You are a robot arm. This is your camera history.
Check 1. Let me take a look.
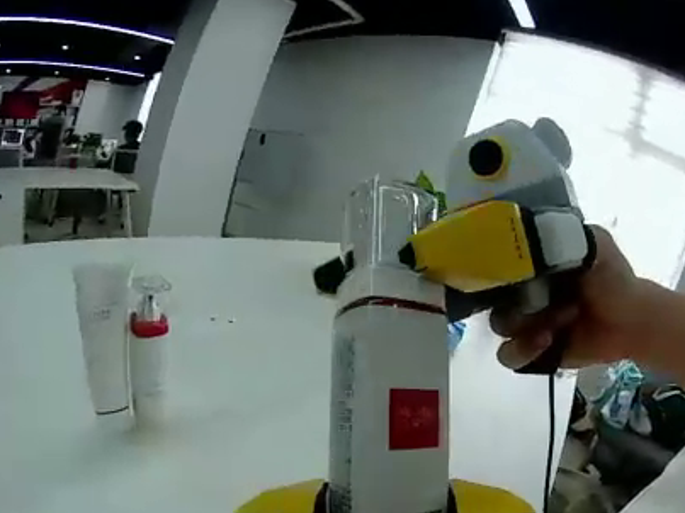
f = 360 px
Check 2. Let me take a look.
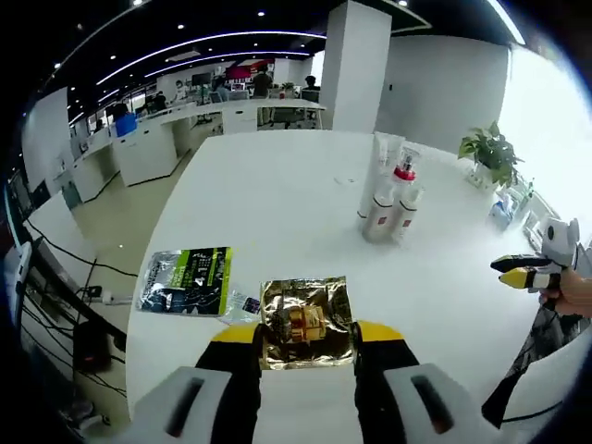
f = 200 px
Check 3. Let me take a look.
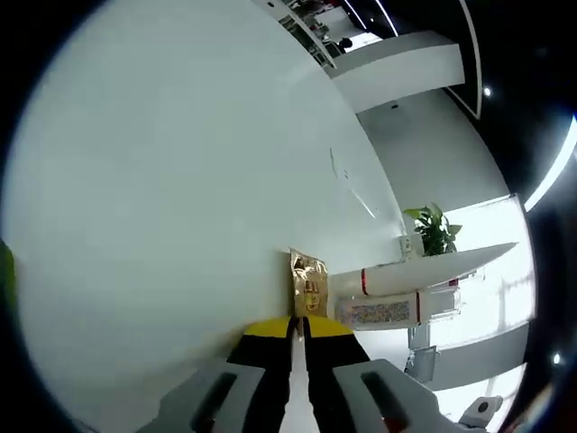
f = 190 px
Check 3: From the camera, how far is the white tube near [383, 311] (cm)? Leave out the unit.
14.1

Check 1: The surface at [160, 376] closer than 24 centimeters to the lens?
no

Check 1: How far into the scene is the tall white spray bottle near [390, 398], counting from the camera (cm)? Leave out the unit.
9.0

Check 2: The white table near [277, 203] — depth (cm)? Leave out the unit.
40.6

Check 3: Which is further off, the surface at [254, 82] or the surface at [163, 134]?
surface at [254, 82]

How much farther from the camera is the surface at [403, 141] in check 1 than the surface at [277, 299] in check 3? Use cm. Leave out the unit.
255.9

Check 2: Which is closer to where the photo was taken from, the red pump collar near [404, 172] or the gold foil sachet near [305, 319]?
gold foil sachet

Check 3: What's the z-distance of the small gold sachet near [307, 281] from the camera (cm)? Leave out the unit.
13.0

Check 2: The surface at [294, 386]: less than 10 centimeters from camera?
no

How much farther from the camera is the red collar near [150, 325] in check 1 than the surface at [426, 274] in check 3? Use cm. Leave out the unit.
18.1

